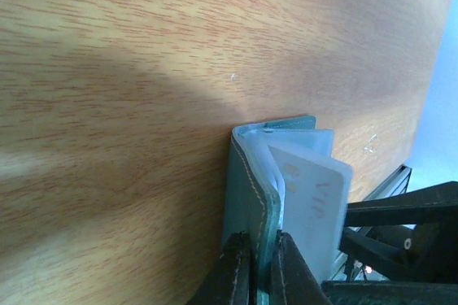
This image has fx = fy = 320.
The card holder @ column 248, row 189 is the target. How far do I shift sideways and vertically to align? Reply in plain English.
The horizontal and vertical correction to target the card holder @ column 248, row 189 is 0.4 centimetres left and 1.1 centimetres up.

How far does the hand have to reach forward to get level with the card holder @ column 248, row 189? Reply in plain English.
In the pointing direction, the distance still to close between the jaws and the card holder @ column 248, row 189 is 1.5 centimetres.

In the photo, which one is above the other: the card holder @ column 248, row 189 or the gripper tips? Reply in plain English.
In the photo, the card holder @ column 248, row 189 is above the gripper tips.

